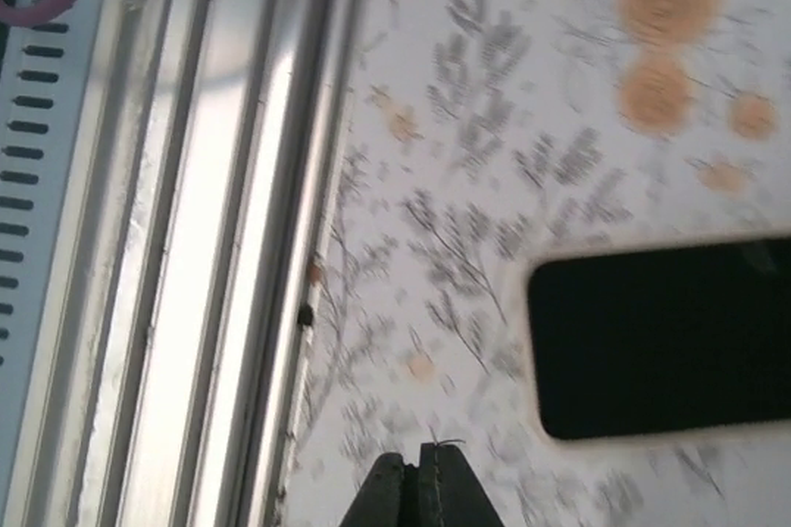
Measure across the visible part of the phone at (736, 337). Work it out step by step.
Real size ≈ 6.8 cm
Opposite edges: (726, 241), (745, 424)
Size in the image = √((745 − 726)² + (424 − 241)²) = 184 px
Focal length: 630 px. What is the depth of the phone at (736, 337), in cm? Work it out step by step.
Depth = focal length × real size ÷ size in the image = 630 × 6.8 ÷ 184 = 23.3 cm
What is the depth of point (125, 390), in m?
0.257
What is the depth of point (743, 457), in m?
0.237
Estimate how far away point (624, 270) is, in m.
0.238
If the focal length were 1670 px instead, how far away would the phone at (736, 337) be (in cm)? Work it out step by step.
Depth = focal length × real size ÷ size in the image = 1670 × 6.8 ÷ 184 = 61.7 cm
